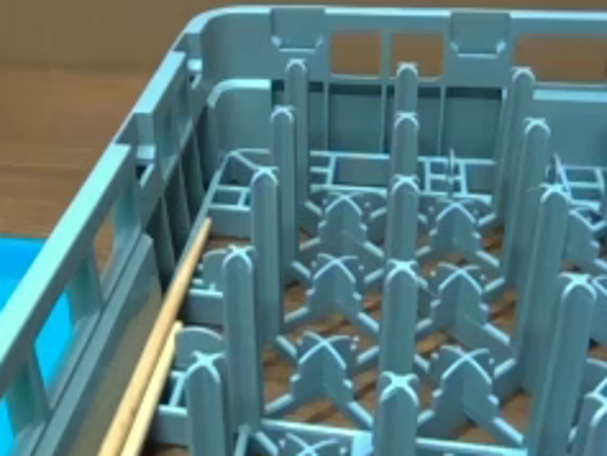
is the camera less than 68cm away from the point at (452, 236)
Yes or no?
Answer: yes
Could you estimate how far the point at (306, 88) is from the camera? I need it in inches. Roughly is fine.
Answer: approximately 18in
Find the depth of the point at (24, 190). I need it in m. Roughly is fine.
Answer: approximately 0.48m
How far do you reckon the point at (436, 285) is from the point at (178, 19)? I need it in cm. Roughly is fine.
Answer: approximately 32cm
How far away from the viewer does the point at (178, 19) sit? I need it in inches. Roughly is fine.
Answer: approximately 24in
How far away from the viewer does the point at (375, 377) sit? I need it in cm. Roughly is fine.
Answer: approximately 35cm
